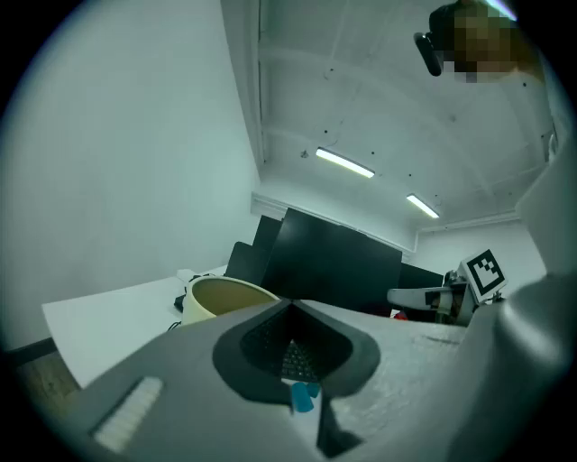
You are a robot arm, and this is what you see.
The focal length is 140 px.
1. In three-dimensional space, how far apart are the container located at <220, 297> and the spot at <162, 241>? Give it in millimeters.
1180
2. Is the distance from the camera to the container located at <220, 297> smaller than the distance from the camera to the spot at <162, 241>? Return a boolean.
True
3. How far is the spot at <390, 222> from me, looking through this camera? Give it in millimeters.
3332
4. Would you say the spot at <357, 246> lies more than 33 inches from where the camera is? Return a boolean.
False
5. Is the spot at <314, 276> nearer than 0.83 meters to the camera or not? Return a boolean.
True
